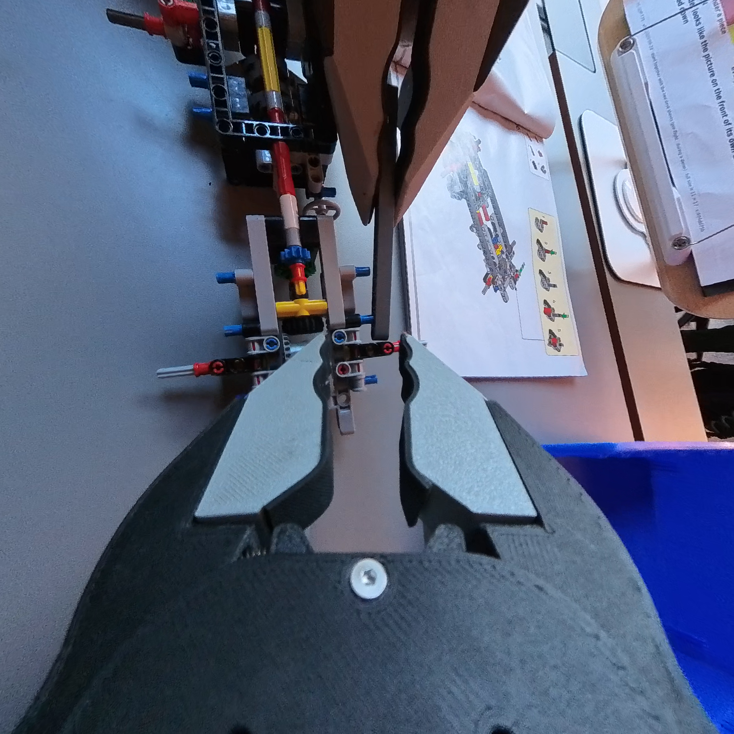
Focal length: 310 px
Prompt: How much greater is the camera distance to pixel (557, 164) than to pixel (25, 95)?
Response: roughly 7.9 inches

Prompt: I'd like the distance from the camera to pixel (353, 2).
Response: roughly 4.3 inches

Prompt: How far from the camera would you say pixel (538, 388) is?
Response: roughly 10.7 inches

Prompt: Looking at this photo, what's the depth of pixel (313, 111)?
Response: roughly 5.9 inches

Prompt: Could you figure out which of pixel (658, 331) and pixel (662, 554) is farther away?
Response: pixel (658, 331)

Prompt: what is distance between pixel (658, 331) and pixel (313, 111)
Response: roughly 18.5 inches

